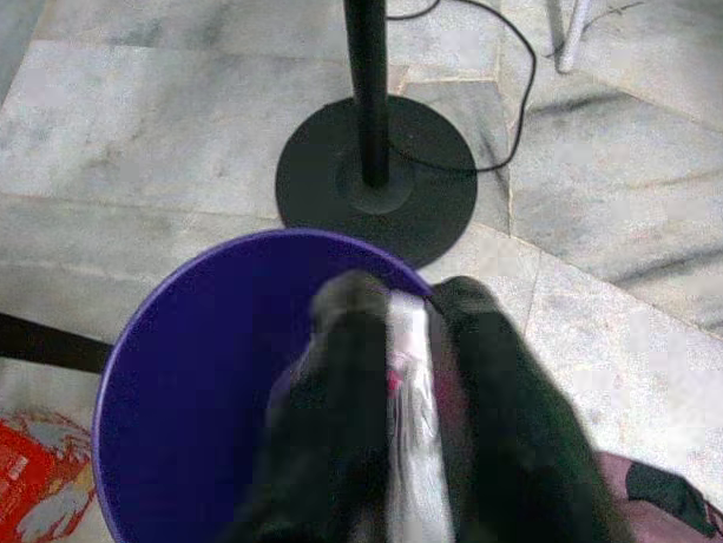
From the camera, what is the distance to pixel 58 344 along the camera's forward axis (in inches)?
19.17

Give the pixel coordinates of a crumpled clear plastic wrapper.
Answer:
(409,446)

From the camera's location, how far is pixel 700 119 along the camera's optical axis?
0.66m

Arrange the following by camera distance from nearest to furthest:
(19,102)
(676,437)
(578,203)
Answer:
(676,437)
(578,203)
(19,102)

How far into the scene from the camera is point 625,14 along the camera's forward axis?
0.72 meters

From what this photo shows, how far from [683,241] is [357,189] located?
428 millimetres

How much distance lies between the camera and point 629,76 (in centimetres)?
68.9

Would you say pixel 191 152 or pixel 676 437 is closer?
pixel 676 437

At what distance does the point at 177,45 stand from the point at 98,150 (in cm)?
21.3

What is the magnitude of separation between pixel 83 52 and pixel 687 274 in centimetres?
95.2

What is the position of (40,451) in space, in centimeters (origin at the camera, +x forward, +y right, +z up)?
(48.9, -32.5, -18.2)

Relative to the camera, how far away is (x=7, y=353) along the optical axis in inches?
17.10

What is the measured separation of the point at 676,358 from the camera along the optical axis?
22.29 inches

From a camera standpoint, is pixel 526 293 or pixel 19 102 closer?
pixel 526 293

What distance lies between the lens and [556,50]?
2.369 feet

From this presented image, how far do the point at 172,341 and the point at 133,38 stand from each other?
2.115ft

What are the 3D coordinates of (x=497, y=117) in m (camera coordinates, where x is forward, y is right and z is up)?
(0.695, 0.197, 0.224)

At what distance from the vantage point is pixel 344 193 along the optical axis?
2.158ft
